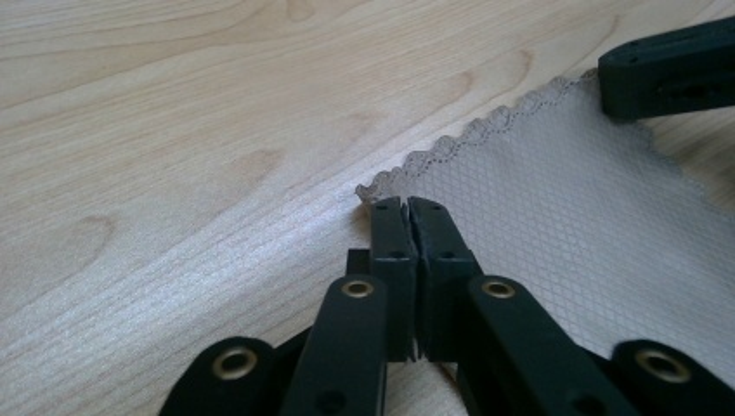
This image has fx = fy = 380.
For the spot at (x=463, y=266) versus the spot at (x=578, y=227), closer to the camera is the spot at (x=463, y=266).
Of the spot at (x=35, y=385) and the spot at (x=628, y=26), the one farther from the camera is the spot at (x=628, y=26).
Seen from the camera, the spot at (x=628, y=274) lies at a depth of 104 mm.
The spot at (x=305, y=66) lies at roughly 137 mm from the camera.
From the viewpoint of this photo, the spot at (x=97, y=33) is 129 mm away.
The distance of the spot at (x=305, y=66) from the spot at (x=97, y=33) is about 72 mm.
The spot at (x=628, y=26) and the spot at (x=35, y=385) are 260 mm apart.
